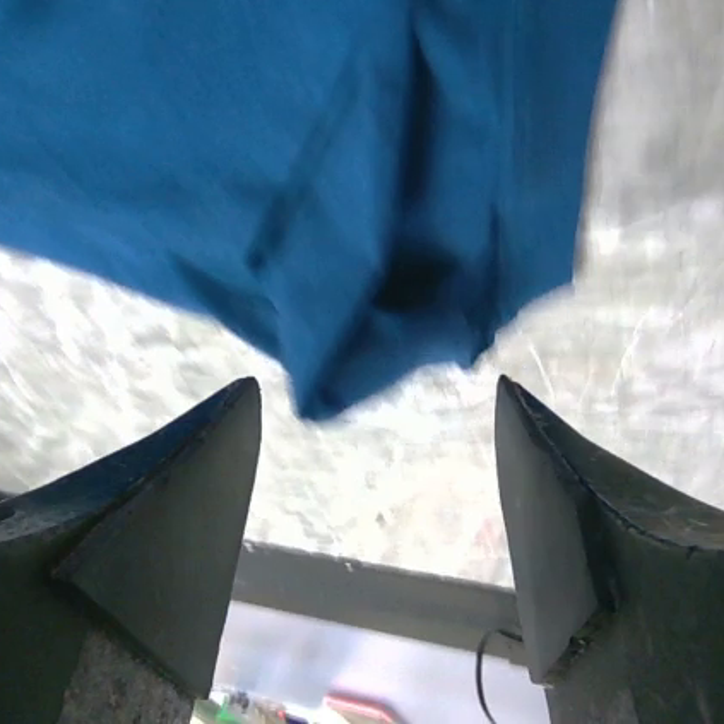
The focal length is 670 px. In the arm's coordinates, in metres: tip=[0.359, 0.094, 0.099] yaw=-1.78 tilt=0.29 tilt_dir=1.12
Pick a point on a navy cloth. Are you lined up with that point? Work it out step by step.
Navy cloth: at (300, 120)
Going straight down, the gripper lands at: (454, 192)
Offset right in the image ≈ -0.047 m
Offset up in the image ≈ 0.017 m
Image right, in the arm's axes = (cos(yaw), sin(yaw)) = (cos(-1.78), sin(-1.78)) = (-0.208, -0.978)
Image up, in the arm's axes = (-sin(yaw), cos(yaw)) = (0.978, -0.208)
Move = offset right × image right + offset up × image up = -0.047 × (-0.208, -0.978) + 0.017 × (0.978, -0.208) = (0.026, 0.042) m
Target = tip + move = (0.359, 0.094) + (0.026, 0.042) = (0.385, 0.136) m
Length of the move = √(0.026² + 0.042²) = 0.049 m
Lined up (within 0.02 m)? 0.049 ≥ 0.02, so no
